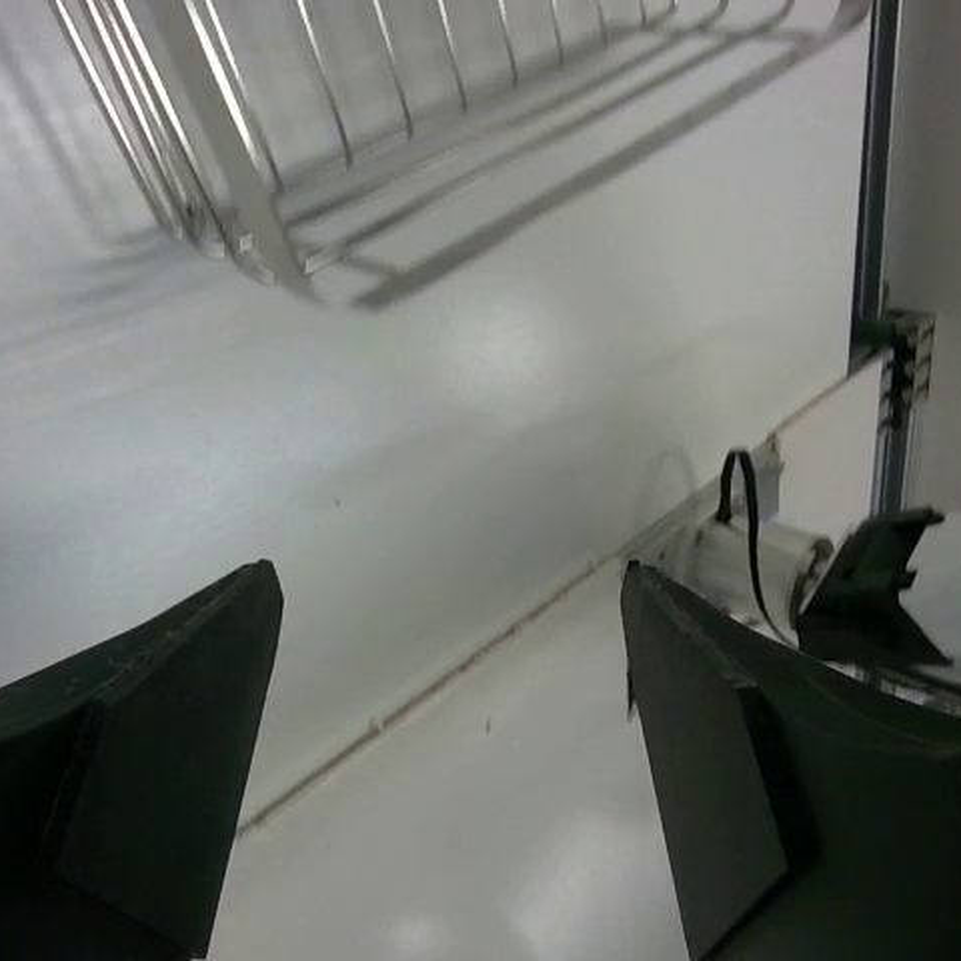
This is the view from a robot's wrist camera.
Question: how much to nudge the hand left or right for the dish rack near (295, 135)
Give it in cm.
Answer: 5.7cm left

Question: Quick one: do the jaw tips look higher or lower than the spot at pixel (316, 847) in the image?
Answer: higher

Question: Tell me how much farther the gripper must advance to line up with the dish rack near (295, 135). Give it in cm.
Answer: approximately 18.9cm

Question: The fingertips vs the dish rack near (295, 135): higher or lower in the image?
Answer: lower

